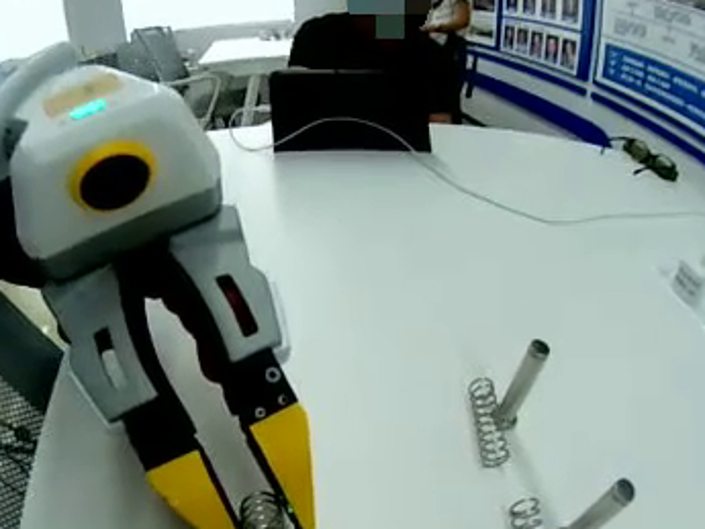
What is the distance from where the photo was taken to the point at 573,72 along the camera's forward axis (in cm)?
250.1

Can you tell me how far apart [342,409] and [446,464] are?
66 millimetres

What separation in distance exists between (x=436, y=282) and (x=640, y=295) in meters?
0.227

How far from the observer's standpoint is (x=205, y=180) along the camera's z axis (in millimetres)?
144

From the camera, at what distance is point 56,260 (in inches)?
4.95

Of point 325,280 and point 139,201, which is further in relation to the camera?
point 325,280

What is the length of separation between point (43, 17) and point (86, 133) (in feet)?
15.885

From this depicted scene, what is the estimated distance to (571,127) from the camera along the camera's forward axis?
8.761 feet

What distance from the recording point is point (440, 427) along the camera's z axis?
22.3 cm

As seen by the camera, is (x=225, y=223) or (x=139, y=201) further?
(x=225, y=223)

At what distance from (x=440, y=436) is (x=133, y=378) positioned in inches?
6.40

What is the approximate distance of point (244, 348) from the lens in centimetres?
14.5

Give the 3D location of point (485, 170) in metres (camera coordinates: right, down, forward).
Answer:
(0.189, -0.137, 0.582)

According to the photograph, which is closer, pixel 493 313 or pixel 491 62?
pixel 493 313

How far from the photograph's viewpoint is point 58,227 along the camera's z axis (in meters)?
0.116

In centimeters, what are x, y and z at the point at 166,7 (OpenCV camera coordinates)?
(-165.6, -271.2, 350.1)

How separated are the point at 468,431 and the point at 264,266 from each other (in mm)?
204

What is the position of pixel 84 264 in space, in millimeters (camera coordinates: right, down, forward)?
(-98, -4, 138)

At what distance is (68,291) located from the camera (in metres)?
0.137

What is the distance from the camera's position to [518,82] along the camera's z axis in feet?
10.344

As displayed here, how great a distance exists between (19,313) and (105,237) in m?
0.166

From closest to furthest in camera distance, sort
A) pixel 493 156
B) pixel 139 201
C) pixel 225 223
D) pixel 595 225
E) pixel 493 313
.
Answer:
pixel 139 201
pixel 225 223
pixel 493 313
pixel 595 225
pixel 493 156

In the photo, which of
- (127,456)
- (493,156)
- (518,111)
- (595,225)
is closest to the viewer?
(127,456)
